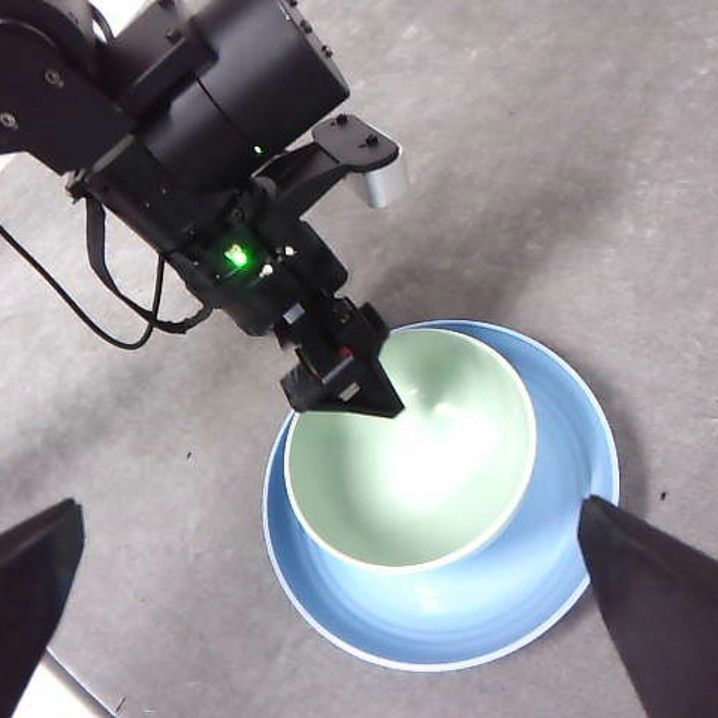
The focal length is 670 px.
**Question:** From the tips of the fingers, how far is it to the bowl at column 416, row 465?
(1) 401 mm
(2) 279 mm
**Answer:** 2

**Question:** Tell me how far the end effector's fingertips are from the plate at column 558, row 569.
(1) 544 mm
(2) 1179 mm
(3) 251 mm
**Answer:** 3

